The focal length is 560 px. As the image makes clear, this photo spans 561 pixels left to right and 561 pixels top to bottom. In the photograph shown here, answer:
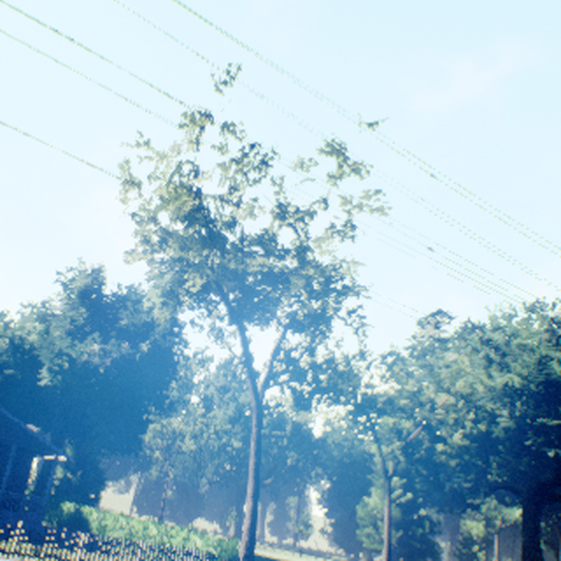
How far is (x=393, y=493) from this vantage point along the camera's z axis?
76.9 meters

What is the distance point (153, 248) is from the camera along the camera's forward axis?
32910 mm

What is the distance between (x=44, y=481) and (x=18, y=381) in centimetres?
956

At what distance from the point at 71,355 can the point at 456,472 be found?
57523 mm

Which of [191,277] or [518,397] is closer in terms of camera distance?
[191,277]

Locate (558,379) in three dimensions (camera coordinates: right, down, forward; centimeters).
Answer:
(3178, 1190, 7142)

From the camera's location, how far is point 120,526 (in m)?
31.6

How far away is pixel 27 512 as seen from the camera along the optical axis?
3163 cm

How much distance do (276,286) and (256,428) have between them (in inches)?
316

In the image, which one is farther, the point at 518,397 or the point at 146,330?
the point at 518,397

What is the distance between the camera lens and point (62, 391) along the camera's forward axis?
4735 cm

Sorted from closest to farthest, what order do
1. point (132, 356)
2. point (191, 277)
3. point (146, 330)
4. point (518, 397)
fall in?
1. point (191, 277)
2. point (132, 356)
3. point (146, 330)
4. point (518, 397)

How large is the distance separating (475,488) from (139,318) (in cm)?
5387

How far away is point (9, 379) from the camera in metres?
44.7

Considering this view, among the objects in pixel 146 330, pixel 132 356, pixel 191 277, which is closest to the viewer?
pixel 191 277

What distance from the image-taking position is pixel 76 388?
142 feet

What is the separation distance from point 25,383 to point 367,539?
51.0 meters

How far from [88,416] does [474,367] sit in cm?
5036

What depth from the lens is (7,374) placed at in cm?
4426

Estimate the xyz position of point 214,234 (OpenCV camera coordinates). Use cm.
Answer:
(-377, -244, 3022)

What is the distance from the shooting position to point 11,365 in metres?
46.8

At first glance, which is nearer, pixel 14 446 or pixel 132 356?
pixel 14 446

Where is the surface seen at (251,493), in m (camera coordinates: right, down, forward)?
(-1.64, 10.74, 27.90)
